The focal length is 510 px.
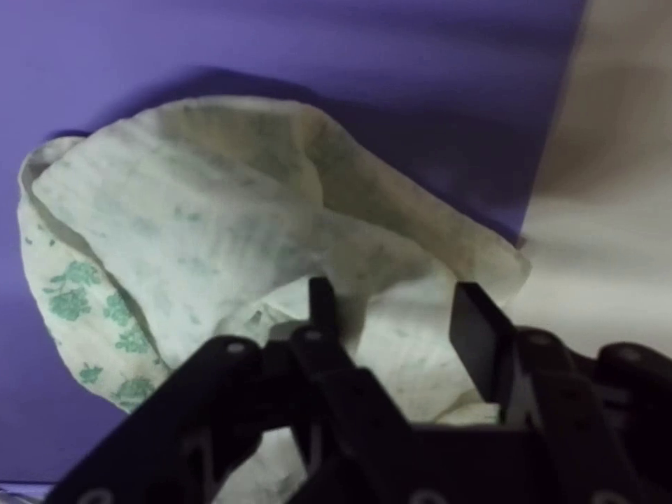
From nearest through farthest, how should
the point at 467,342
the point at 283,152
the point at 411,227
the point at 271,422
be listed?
1. the point at 271,422
2. the point at 467,342
3. the point at 283,152
4. the point at 411,227

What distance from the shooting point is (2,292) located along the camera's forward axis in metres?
0.220

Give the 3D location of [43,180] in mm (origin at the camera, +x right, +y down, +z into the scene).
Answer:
(-102, -25, 174)

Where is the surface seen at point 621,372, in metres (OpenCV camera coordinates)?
(0.063, 0.027, 0.119)

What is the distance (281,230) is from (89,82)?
93 mm

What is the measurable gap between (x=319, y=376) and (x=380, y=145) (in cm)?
12.1

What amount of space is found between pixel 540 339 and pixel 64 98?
0.580 ft

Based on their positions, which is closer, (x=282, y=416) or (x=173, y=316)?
(x=282, y=416)

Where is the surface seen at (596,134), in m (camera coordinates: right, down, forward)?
(0.100, -0.045, 0.205)

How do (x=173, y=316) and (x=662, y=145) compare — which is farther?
(x=662, y=145)

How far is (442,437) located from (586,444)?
2.3 cm

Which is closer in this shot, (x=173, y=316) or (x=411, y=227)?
(x=173, y=316)

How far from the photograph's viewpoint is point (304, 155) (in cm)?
18.7

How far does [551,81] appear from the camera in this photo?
0.637ft

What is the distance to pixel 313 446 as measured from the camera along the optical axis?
10.8 cm

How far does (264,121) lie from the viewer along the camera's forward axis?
178mm

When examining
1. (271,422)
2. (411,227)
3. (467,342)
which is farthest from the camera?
(411,227)

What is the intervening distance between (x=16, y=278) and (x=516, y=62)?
0.221m

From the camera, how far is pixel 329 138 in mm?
192

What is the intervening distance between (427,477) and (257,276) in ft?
0.323

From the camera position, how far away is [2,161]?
192mm

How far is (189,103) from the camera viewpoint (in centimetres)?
16.8

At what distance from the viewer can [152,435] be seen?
3.46 inches
